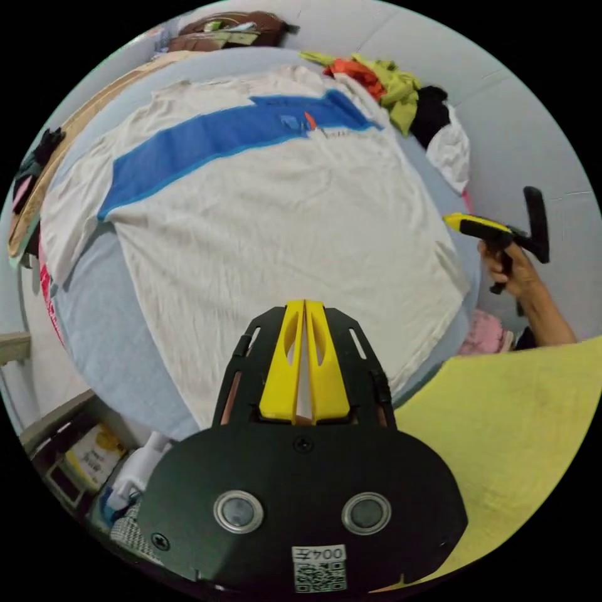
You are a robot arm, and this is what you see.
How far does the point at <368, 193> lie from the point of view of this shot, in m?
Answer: It's about 0.250 metres away.
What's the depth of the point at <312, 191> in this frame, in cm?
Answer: Depth: 21.7 centimetres.
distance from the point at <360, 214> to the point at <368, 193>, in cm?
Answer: Best guess: 5.3 centimetres.
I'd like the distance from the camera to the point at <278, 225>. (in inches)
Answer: 7.9 inches or so.
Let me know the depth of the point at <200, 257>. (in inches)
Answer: That's 6.8 inches.
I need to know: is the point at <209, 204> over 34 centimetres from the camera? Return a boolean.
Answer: False
